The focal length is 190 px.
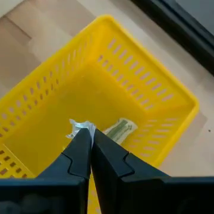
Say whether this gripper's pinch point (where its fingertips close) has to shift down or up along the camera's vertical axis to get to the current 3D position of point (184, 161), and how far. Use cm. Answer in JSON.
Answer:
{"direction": "down", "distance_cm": 4.1}

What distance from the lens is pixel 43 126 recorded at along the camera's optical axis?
7.05 inches

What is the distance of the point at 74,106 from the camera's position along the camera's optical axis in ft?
0.64

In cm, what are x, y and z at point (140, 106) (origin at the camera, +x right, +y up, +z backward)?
(3.4, 0.1, -21.2)

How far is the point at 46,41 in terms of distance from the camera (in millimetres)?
201

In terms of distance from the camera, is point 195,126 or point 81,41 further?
point 195,126

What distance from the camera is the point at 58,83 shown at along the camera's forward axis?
177 millimetres

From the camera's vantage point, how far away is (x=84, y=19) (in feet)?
0.73

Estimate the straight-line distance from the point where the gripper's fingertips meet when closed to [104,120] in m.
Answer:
0.09

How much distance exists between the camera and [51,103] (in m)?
0.19

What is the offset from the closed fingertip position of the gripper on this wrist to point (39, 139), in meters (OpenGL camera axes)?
(-0.056, -0.013, -0.066)

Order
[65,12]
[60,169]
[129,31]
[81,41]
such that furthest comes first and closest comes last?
[129,31] → [65,12] → [81,41] → [60,169]

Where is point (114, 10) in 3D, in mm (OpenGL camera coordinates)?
(8, 117, -238)

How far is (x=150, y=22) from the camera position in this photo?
25.2 cm

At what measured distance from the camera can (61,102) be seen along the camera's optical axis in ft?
0.62

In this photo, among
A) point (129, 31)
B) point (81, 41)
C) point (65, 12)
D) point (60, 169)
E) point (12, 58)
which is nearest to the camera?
point (60, 169)

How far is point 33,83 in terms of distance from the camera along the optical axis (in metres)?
0.14

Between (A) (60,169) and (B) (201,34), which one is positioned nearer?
(A) (60,169)

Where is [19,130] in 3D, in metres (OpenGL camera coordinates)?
(-0.081, -0.022, -0.170)

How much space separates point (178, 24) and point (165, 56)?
3.9cm

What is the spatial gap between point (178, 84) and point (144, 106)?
1.87 inches

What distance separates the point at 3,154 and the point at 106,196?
113 millimetres

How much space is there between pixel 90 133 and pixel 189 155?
0.17 meters

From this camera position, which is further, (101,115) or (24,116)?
(101,115)

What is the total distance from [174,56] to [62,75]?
0.491 ft

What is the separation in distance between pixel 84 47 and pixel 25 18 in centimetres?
8.5

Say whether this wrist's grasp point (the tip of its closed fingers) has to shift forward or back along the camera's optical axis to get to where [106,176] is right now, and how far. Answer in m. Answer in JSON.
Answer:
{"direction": "back", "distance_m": 0.035}
